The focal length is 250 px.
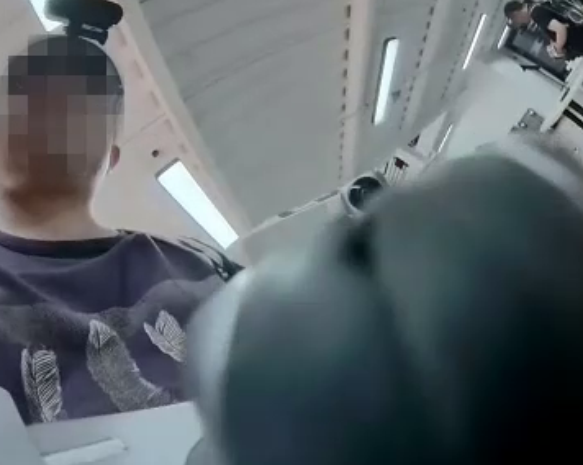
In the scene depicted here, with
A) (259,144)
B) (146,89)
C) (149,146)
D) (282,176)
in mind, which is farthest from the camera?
(282,176)

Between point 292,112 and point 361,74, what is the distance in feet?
3.14

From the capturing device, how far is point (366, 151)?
3.91 m

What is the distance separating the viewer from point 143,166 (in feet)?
5.87

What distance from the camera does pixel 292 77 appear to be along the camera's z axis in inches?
85.90

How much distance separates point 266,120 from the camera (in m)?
2.35

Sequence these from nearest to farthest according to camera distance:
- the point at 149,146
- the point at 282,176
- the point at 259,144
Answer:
the point at 149,146
the point at 259,144
the point at 282,176

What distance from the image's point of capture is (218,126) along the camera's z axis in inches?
80.54

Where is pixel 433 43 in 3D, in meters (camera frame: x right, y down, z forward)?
(2.094, -3.107, 3.042)

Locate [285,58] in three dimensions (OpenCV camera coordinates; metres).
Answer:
(-0.104, -1.527, 1.981)

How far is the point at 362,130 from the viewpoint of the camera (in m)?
3.40

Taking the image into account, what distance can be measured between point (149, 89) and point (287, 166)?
182.7 centimetres

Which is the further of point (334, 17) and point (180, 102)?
point (334, 17)

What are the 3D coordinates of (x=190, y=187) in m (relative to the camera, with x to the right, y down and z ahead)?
(-0.731, -0.325, 1.794)

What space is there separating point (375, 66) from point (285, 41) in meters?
1.38

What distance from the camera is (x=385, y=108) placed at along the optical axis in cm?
304.0

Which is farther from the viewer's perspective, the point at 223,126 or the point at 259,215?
the point at 259,215

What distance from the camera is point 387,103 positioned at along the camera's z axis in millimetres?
3168

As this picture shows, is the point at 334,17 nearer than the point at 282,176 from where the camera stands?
Yes

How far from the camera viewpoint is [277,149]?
2.74 meters

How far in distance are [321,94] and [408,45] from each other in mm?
1754

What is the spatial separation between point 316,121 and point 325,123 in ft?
0.55

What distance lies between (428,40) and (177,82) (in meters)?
3.62
